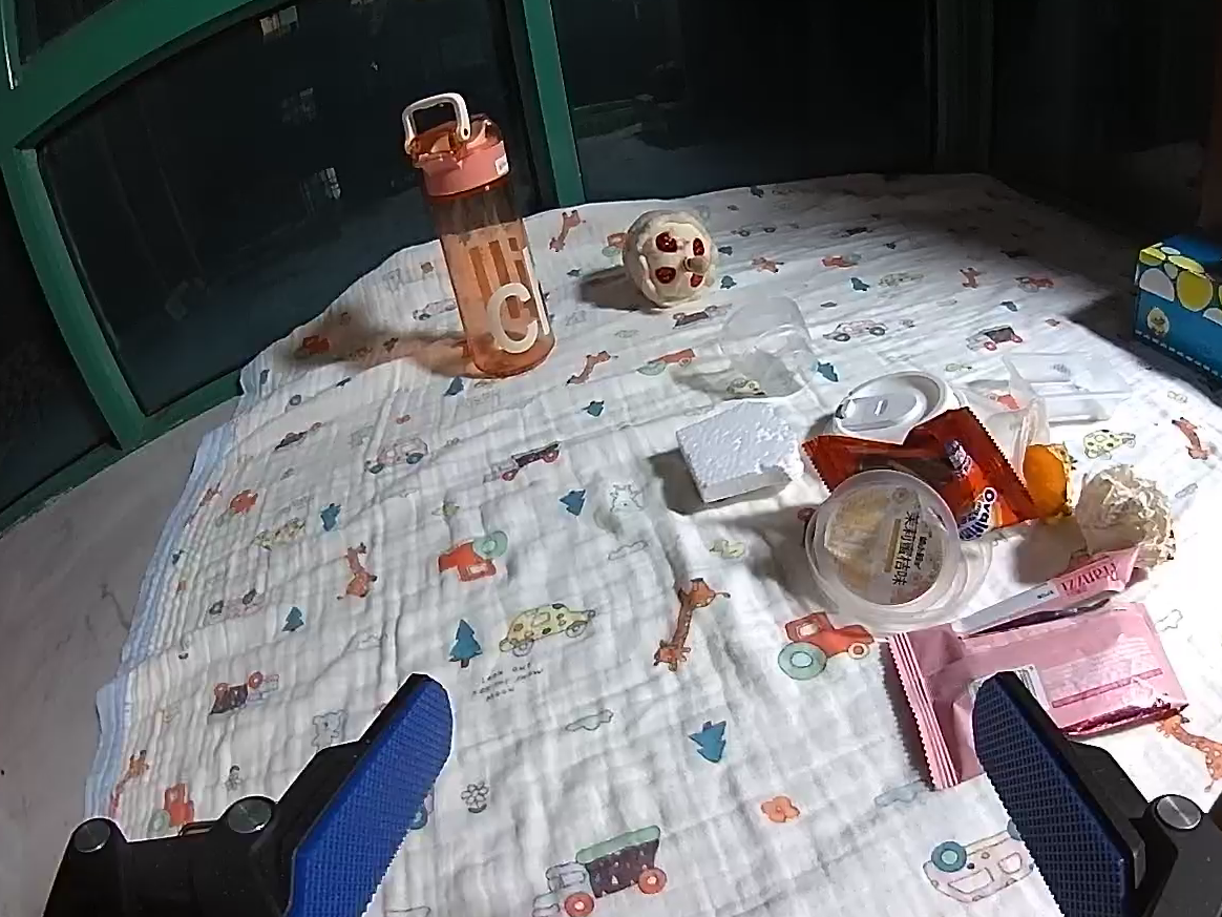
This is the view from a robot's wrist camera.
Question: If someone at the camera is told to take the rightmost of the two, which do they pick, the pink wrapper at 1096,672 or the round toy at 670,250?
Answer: the pink wrapper

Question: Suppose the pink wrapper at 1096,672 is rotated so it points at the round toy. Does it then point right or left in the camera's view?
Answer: left

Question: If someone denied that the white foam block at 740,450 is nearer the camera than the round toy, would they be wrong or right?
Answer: wrong

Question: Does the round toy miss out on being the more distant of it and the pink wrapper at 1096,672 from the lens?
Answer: no

